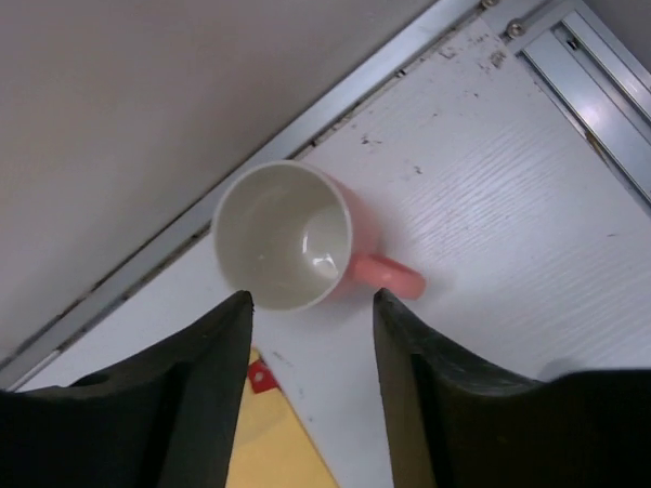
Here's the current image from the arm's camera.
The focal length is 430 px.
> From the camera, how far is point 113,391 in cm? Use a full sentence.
Measured from the camera, point 113,391 is 6.6cm away.
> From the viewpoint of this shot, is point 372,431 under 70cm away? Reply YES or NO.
YES
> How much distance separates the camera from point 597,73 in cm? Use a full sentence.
Relative to the camera, point 597,73 sits at a depth of 27.3cm.
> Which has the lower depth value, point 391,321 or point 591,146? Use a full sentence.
In the depth comparison of point 391,321 and point 591,146, the closer one is point 391,321.
